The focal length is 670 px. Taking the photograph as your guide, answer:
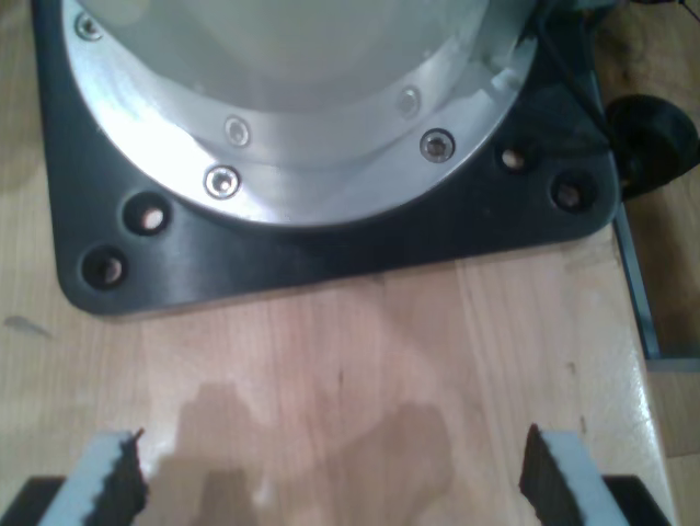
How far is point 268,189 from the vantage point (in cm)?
16.3

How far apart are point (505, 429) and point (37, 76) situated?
0.504ft

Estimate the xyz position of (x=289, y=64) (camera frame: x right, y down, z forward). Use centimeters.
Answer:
(-1.1, -3.6, 12.1)

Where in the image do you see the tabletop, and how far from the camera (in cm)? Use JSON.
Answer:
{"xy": [329, 384], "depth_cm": 17.2}

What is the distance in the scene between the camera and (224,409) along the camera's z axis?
0.562 ft

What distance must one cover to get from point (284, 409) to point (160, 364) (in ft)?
0.112

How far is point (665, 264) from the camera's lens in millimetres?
871

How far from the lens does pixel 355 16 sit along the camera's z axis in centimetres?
11.1

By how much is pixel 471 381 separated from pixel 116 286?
0.310 ft

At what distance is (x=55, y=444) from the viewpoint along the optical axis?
6.73 inches

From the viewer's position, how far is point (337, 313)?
0.174m

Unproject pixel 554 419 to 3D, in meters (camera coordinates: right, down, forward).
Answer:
(0.052, 0.039, 0.170)

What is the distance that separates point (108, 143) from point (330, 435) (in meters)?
0.095

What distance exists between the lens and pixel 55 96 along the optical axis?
17.9 centimetres

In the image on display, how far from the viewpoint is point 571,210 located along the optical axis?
174 millimetres
